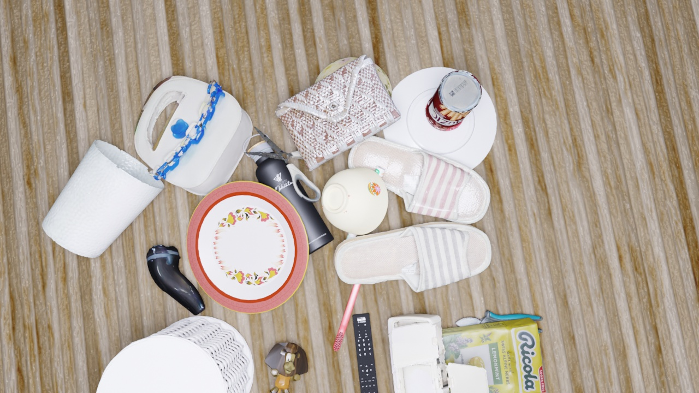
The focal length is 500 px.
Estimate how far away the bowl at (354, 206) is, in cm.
84.1
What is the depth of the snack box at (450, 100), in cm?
84.3
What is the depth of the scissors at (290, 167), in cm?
86.4
